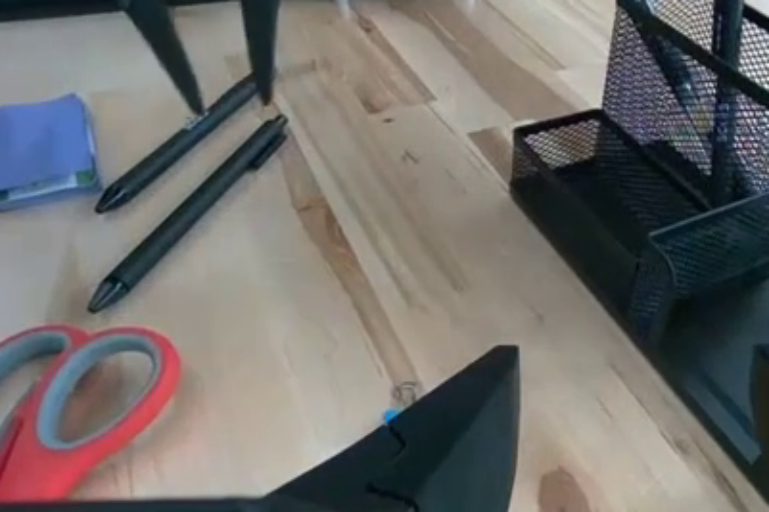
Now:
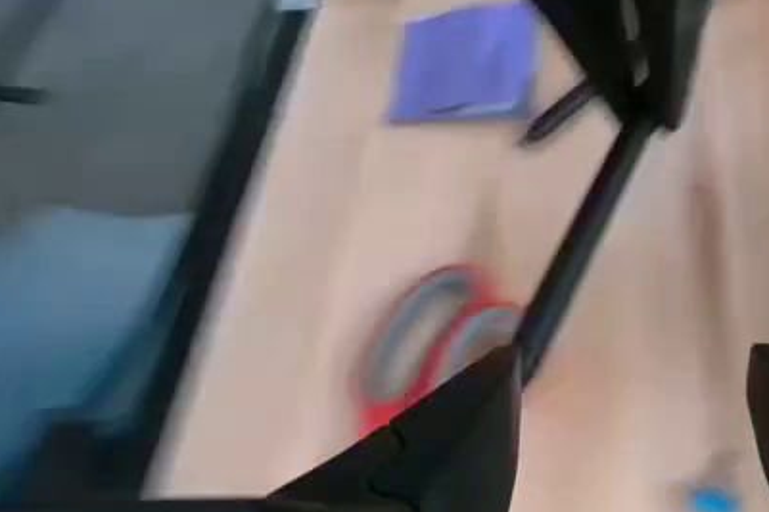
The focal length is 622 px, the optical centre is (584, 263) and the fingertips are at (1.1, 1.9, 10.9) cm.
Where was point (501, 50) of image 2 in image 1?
[50, 137]
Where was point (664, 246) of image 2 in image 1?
[288, 254]
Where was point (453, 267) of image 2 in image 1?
[36, 328]
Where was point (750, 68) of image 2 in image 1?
[331, 112]
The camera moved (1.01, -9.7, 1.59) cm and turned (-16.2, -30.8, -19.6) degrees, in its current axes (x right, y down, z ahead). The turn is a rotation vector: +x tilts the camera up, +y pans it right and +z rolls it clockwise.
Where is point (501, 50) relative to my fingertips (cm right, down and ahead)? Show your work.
In image 1: (50, 137)
Lens distortion: small
With the camera's turn undone = (50, 137) rotated by (16.2, 30.8, 19.6) degrees = (529, -114)
Shift in y = -114 − 50 = -164 px
Pixels from centre = -114 − 263 = -377 px
Depth = (focal length × move down − pixels from centre × move ahead) ÷ shift = (622 × (-9.7) − (-377) × 1.59) ÷ (-164) = (-6033.4 − (-599.43)) ÷ (-164) = -5433.97 ÷ (-164) = 33.1 cm
Right of the camera = (x − centre x) × depth ÷ focal length = (501 − 584) × 33.1 ÷ 622 = -4.4 cm
Down from the camera = (y − centre y) × depth ÷ focal length = (50 − 263) × 33.1 ÷ 622 = -11.3 cm
Offset = (right, down, depth) − fingertips = (-4.4, -11.3, 33.1) − (1.1, 1.9, 10.9) = (-5.5, -13.2, 22.2) cm
Between the fingers? no
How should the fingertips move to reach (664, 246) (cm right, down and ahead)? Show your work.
In image 1: (288, 254)
Lens distortion: small
With the camera's turn undone = (288, 254) rotated by (16.2, 30.8, 19.6) degrees = (682, 40)
Shift in y = 40 − 246 = -206 px
Pixels from centre = 40 − 263 = -223 px
Depth = (focal length × move down − pixels from centre × move ahead) ÷ shift = (622 × (-9.7) − (-223) × 1.59) ÷ (-206) = (-6033.4 − (-354.57)) ÷ (-206) = -5678.83 ÷ (-206) = 27.6 cm
Right of the camera = (x − centre x) × depth ÷ focal length = (664 − 584) × 27.6 ÷ 622 = 3.5 cm
Down from the camera = (y − centre y) × depth ÷ focal length = (246 − 263) × 27.6 ÷ 622 = -0.8 cm
Offset = (right, down, depth) − fingertips = (3.5, -0.8, 27.6) − (1.1, 1.9, 10.9) = (2.4, -2.7, 16.7) cm
Between the fingers? no
